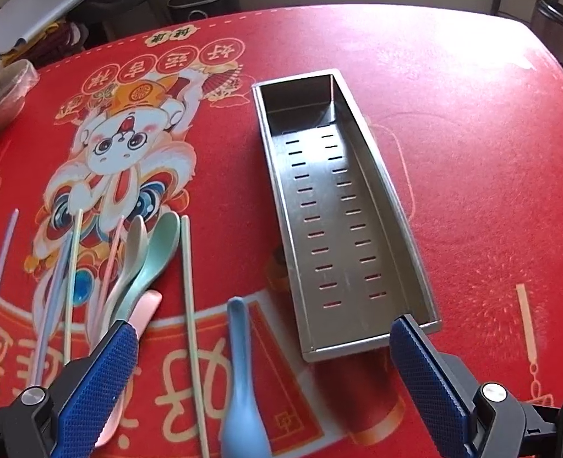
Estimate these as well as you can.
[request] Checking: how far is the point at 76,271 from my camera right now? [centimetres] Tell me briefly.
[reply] About 30.1 centimeters.
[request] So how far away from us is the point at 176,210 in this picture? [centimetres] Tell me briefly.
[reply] Its depth is about 32.4 centimeters.
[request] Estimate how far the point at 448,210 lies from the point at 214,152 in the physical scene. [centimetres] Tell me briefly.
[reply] Roughly 24.5 centimeters in a straight line.
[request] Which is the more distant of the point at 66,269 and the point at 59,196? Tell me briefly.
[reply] the point at 59,196
